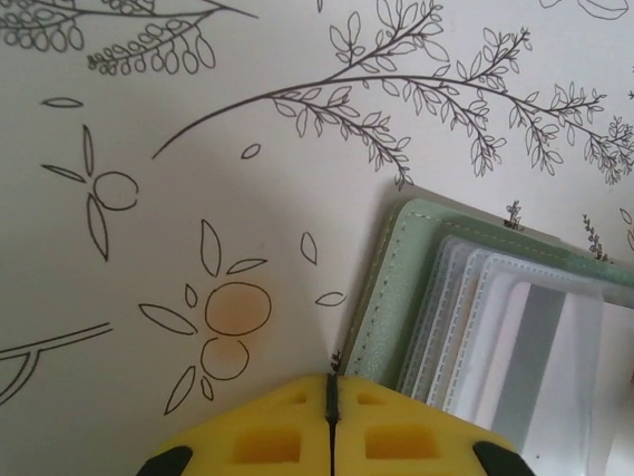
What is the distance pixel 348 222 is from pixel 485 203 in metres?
0.037

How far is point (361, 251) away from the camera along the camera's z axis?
9.2cm

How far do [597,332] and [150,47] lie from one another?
11.7 cm

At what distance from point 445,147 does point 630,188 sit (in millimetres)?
71

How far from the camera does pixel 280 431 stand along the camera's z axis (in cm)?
7.0

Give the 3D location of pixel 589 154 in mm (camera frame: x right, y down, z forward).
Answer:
(74, -23, 116)

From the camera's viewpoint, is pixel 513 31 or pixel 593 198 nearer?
pixel 513 31

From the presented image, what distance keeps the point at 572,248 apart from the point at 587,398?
40mm

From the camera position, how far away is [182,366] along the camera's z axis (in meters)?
0.081

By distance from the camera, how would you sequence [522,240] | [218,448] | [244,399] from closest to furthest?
1. [218,448]
2. [244,399]
3. [522,240]

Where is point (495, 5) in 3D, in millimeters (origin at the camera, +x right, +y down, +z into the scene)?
(40, -52, 95)

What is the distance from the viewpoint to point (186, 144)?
0.244 ft

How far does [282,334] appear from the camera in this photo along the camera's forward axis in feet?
0.289

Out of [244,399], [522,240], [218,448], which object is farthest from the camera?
[522,240]

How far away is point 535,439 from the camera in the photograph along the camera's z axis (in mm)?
102

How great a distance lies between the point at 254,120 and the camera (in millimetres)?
78

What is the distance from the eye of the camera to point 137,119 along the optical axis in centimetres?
7.1

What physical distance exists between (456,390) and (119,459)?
0.219 ft

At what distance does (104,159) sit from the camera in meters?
0.070

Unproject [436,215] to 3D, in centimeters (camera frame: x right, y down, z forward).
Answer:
(2.7, -0.5, 9.6)

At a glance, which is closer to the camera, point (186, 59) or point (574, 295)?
point (186, 59)

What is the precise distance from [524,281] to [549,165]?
0.037m
